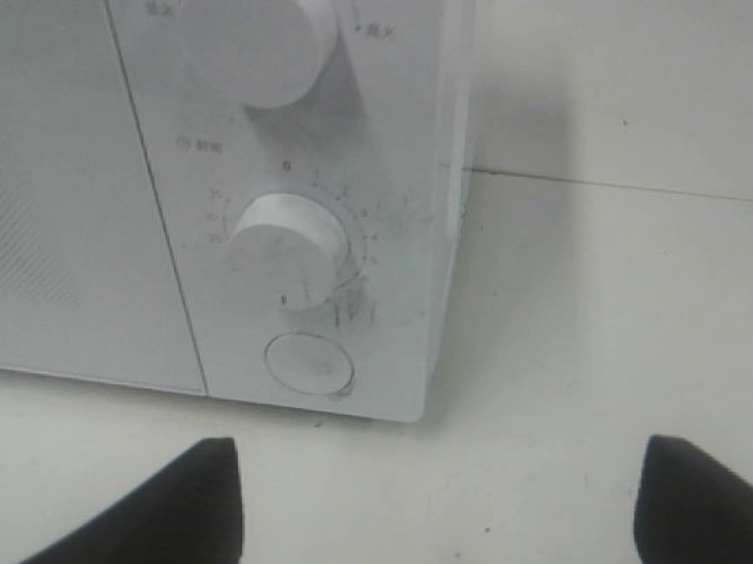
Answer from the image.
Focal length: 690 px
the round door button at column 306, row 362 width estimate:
34 mm
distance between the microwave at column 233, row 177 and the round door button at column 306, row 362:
83 mm
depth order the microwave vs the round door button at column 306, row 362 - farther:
the round door button
